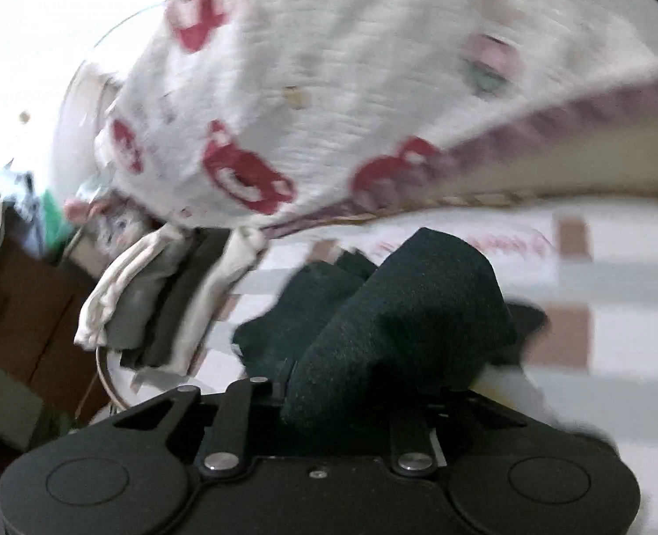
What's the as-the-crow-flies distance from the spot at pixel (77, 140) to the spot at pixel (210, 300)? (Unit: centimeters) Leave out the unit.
114

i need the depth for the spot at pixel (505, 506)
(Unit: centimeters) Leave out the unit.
4

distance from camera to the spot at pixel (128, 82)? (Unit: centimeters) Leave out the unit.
61

